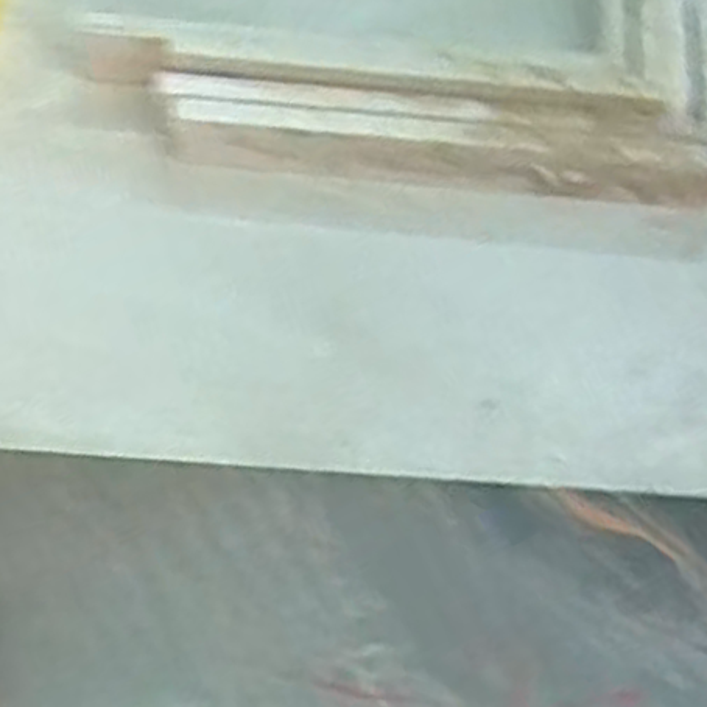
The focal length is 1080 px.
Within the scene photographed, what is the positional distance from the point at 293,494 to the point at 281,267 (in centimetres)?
12.5

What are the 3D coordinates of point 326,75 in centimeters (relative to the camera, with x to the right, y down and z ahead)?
(-1.5, -15.0, 57.2)

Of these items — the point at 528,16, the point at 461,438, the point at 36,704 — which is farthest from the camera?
the point at 528,16

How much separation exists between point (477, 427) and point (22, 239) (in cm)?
26.7

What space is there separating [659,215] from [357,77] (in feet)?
0.610

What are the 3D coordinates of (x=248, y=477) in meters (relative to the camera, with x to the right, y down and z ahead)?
(-0.052, 0.060, 0.535)

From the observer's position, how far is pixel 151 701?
498 mm

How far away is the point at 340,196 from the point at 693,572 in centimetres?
26.0

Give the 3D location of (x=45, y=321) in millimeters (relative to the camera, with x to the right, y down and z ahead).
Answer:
(-166, -17, 577)

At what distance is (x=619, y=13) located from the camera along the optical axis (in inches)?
23.76

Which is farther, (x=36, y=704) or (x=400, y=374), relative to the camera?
(x=400, y=374)

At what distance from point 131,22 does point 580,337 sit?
304 millimetres

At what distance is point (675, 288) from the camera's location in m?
0.590

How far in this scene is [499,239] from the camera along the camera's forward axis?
0.597 meters

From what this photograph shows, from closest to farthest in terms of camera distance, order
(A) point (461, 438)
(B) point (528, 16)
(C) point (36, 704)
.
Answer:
1. (C) point (36, 704)
2. (A) point (461, 438)
3. (B) point (528, 16)

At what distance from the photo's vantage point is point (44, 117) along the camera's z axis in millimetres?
609

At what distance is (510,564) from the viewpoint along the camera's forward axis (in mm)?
528

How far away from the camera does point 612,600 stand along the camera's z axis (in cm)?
52.4

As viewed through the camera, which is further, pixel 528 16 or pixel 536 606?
pixel 528 16

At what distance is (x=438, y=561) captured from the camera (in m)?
0.528

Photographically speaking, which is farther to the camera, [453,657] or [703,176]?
[703,176]

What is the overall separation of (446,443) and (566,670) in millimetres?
118

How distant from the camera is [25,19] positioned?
24.95 inches
